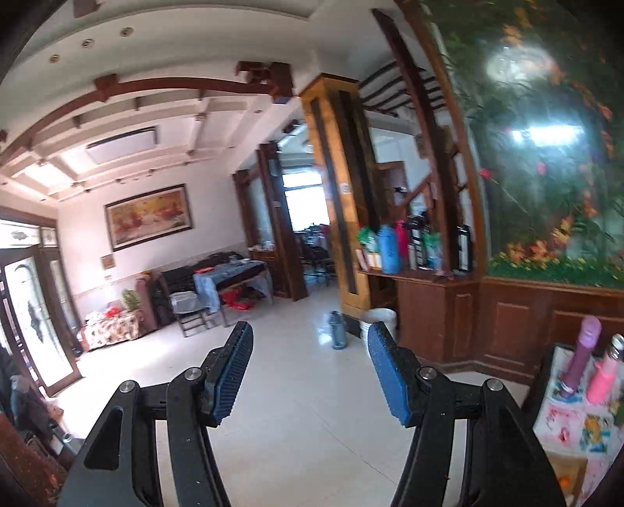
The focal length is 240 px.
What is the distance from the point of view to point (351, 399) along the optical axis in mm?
1492

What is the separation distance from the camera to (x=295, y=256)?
3736 mm

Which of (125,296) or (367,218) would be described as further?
(125,296)

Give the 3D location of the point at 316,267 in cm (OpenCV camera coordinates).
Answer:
(11.1, 9.1, 456.3)

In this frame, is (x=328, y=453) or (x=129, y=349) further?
(x=129, y=349)

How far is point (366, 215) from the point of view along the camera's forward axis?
6.601ft

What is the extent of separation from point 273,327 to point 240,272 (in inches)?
38.93

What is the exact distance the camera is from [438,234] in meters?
1.490

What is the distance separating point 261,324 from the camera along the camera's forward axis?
3.103 meters

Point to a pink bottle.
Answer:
[604,374]

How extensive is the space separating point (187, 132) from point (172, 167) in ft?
4.104

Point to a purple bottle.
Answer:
[581,355]

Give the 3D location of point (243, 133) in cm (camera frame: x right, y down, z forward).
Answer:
(-113.4, -217.2, 352.4)

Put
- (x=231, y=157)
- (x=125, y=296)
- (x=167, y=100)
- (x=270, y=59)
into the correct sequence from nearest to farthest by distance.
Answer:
(x=270, y=59)
(x=167, y=100)
(x=125, y=296)
(x=231, y=157)

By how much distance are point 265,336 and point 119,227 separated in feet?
12.160

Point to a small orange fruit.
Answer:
(563, 483)

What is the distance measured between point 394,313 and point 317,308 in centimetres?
154.2

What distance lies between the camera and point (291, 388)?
1734 mm

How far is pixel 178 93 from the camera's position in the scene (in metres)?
1.908

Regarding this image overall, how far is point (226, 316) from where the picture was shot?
3560 mm
